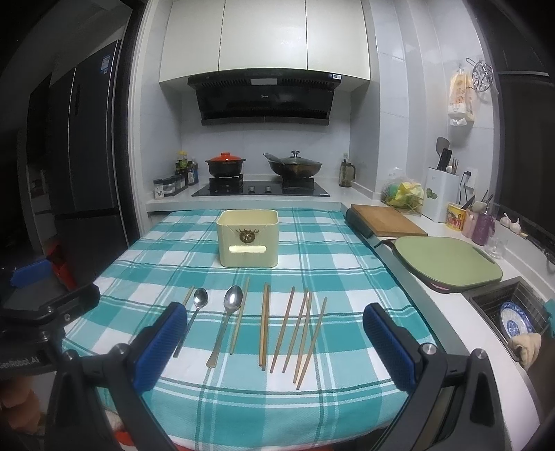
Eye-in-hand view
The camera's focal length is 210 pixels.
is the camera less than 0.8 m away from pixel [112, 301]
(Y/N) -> Y
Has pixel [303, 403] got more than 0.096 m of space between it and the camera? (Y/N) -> Y
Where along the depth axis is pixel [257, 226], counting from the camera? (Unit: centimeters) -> around 52.4 cm
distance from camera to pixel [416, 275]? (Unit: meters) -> around 0.410 m
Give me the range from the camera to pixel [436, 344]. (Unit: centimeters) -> around 29.7 cm
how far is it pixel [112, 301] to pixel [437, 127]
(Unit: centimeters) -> around 147.6 cm
